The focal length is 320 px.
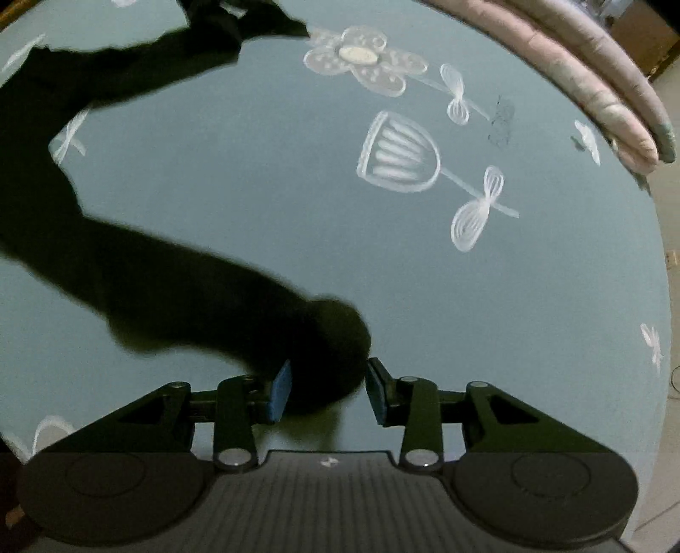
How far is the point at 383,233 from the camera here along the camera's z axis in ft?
0.819

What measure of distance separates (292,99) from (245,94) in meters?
0.050

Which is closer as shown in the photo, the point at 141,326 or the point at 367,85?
the point at 141,326

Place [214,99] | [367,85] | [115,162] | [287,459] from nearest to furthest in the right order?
[287,459] → [115,162] → [214,99] → [367,85]

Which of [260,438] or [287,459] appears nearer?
[287,459]

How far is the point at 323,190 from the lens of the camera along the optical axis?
0.821ft

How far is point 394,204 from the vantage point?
0.260 metres

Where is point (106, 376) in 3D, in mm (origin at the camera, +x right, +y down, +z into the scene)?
(-166, 58, 178)

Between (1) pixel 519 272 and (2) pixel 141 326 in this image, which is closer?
(2) pixel 141 326

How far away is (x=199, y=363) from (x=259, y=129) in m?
0.208

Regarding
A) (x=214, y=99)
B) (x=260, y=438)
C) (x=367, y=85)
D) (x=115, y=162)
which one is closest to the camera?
(x=260, y=438)

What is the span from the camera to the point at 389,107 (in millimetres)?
299

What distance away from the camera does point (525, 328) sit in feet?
0.825

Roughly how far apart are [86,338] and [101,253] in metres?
0.068

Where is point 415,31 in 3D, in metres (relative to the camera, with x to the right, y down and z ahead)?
(0.135, -0.449, 0.386)

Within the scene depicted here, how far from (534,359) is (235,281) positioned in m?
0.263

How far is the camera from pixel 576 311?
10.67 inches

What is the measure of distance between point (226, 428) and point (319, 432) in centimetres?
13.8

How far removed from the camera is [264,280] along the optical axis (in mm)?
219

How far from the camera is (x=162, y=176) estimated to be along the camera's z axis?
0.226 meters

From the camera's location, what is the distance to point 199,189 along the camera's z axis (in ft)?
0.752

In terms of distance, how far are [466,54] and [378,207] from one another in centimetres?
41.1

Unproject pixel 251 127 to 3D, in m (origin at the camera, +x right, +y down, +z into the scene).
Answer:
(-0.079, -0.155, 0.256)
